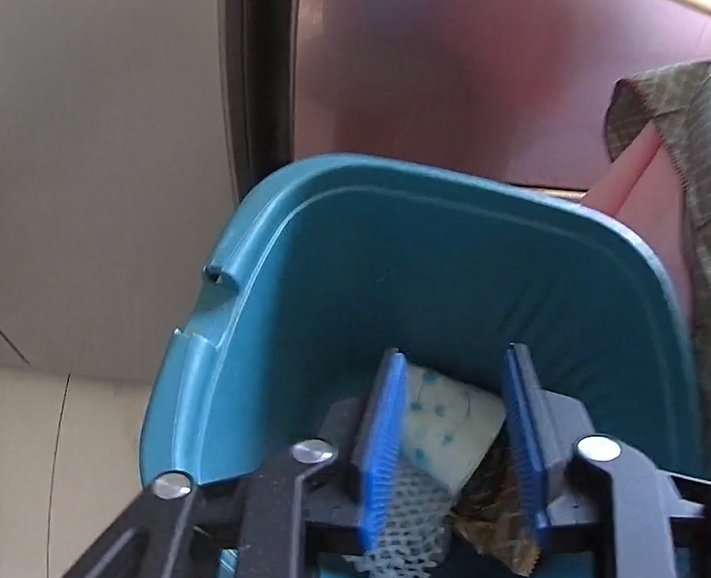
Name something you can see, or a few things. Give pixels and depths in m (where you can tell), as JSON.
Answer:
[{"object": "white foam net", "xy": [405, 522]}, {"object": "dark wrapper", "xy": [493, 522]}, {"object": "grey fridge", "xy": [25, 51]}, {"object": "teal plastic bin", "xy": [310, 283], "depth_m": 0.246}]

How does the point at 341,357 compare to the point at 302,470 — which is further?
the point at 341,357

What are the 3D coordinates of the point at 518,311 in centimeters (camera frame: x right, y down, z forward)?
(9.0, 1.3, 25.2)

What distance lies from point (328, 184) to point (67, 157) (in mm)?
353

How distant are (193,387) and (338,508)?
9.4 centimetres

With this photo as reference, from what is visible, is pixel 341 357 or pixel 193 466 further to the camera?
pixel 341 357

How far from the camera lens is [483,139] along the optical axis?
0.51 m

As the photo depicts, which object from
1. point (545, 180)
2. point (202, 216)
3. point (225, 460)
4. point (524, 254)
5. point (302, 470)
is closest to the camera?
point (302, 470)

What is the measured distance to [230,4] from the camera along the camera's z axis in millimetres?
329

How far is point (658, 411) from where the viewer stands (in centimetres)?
16.5

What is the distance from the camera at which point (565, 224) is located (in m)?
0.21

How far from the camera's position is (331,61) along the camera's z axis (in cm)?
43.3

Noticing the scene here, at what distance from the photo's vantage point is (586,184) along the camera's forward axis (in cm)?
55.9

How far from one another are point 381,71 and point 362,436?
0.43 m

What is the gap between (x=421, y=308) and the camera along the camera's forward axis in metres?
0.27

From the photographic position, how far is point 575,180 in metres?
0.56

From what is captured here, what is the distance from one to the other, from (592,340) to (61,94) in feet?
1.52

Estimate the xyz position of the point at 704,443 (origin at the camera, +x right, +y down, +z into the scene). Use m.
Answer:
(0.123, 0.062, 0.133)
